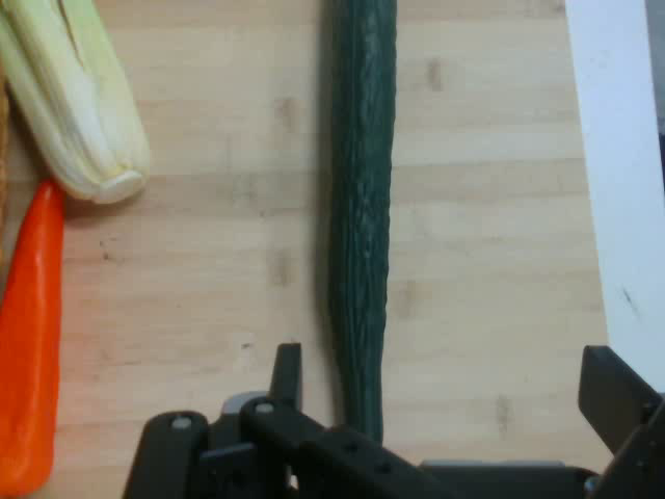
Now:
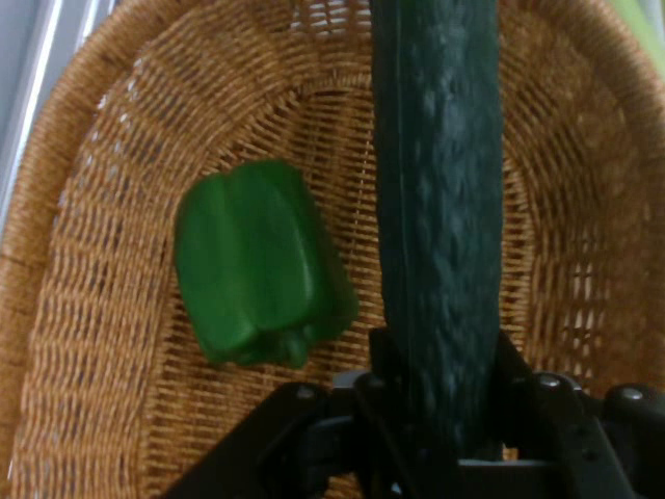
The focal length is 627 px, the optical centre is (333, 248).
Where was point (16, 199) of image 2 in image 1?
out of view
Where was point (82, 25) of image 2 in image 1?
out of view
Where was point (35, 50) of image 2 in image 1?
out of view
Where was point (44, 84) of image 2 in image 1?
out of view
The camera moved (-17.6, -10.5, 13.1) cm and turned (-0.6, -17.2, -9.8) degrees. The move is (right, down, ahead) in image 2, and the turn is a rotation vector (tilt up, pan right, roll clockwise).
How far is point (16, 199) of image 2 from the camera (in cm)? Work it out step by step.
In image 1: out of view, so can't triangulate
Depth by eye ~ 24.6 cm
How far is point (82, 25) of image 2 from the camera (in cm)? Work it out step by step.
In image 1: out of view, so can't triangulate
Depth by eye ~ 35.5 cm
